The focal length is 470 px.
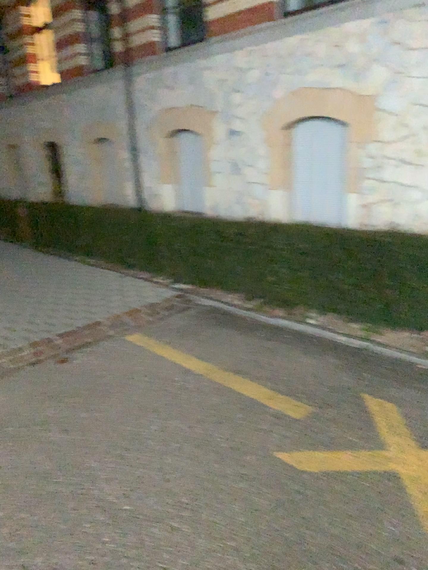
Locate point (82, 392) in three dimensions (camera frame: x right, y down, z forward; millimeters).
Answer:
(-883, 766, 3195)

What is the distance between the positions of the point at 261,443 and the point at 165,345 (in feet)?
5.08

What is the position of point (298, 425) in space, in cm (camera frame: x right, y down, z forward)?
(47, 80, 258)

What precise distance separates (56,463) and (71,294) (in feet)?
8.84

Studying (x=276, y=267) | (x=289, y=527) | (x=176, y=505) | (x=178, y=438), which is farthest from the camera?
(x=276, y=267)

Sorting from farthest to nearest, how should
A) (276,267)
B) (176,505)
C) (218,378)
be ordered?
(276,267) > (218,378) > (176,505)

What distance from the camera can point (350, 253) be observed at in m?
3.50

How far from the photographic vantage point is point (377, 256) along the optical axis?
338cm

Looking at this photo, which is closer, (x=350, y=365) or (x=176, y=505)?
(x=176, y=505)

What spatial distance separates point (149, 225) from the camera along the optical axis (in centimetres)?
499

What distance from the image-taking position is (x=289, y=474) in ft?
7.26

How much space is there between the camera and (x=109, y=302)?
4758 millimetres

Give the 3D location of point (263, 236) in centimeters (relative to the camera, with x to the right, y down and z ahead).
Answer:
(42, -36, 394)

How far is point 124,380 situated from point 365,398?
63.3 inches

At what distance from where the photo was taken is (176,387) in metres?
3.16

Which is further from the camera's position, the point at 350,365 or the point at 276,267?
the point at 276,267

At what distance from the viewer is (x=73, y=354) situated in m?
3.83

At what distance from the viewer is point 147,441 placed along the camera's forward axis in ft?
8.43

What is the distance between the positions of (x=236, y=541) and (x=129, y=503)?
549mm

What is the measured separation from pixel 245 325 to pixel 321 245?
0.97 meters

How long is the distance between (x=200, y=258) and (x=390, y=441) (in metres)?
2.60

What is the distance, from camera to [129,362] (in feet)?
11.8

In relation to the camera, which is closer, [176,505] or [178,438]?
[176,505]
